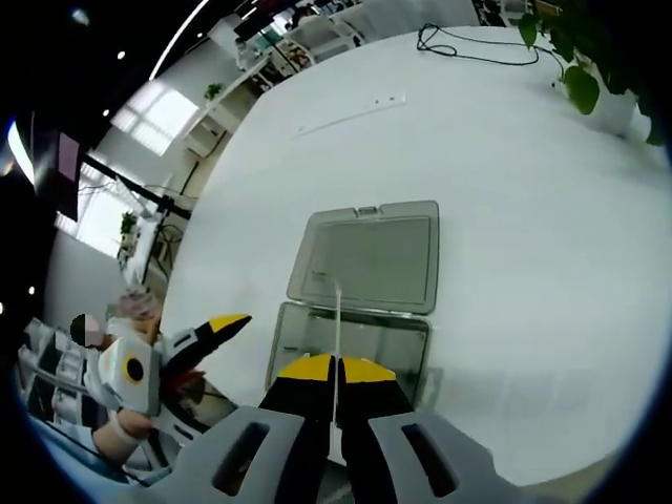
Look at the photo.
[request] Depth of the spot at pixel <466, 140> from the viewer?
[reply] 24.2 centimetres
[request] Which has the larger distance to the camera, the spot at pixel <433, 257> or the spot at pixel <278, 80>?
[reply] the spot at pixel <278, 80>
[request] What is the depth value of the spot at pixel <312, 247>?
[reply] 27.6 centimetres
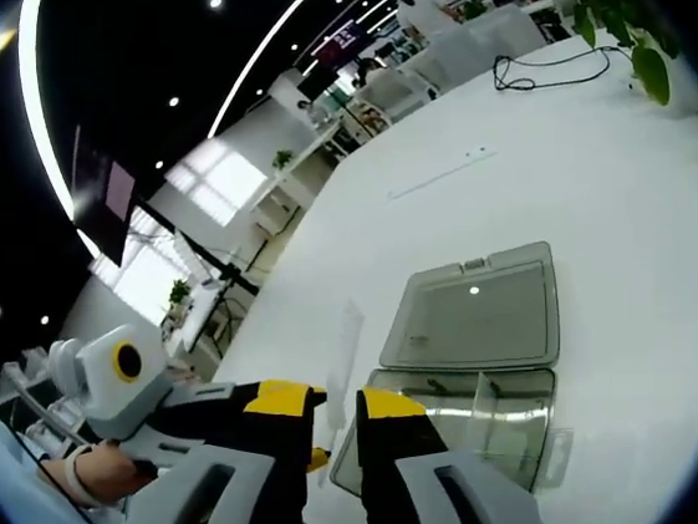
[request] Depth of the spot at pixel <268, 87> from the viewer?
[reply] 465.5 centimetres
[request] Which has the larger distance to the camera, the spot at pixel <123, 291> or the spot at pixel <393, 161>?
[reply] the spot at pixel <123, 291>
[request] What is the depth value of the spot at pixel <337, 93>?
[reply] 305.4 centimetres
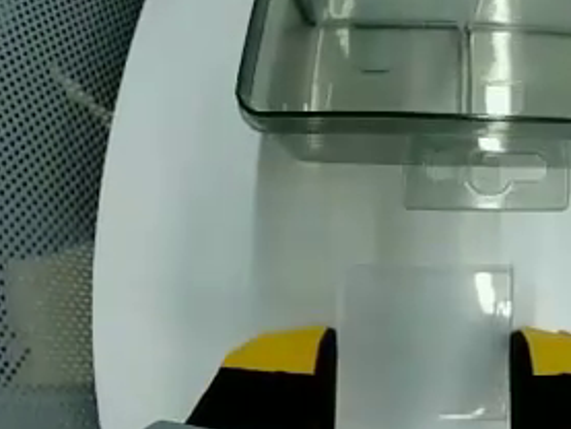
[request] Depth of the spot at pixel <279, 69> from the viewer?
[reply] 11.9 centimetres
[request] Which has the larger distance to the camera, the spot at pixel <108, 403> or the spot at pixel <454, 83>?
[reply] the spot at pixel <108, 403>
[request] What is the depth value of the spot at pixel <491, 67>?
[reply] 12.5 centimetres
